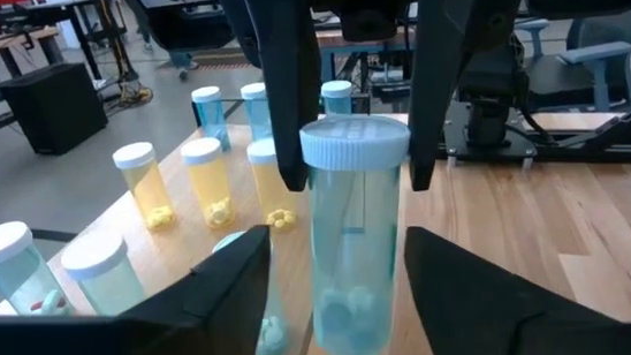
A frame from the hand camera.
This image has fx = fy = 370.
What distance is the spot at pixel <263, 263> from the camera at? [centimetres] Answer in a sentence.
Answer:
Seen from the camera, the spot at pixel <263, 263> lies at a depth of 9.0 centimetres.
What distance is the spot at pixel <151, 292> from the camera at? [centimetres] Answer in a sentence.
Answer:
From where the picture was taken, the spot at pixel <151, 292> is about 21.5 centimetres away.
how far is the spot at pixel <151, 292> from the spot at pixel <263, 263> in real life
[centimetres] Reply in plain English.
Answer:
Straight-line distance, the spot at pixel <263, 263> to the spot at pixel <151, 292>: 15.7 centimetres.
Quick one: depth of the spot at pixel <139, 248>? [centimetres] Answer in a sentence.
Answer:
The depth of the spot at pixel <139, 248> is 25.6 centimetres.
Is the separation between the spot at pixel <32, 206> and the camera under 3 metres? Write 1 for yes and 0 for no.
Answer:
1
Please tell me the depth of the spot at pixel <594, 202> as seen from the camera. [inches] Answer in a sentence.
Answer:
In camera coordinates, the spot at pixel <594, 202> has a depth of 18.4 inches.
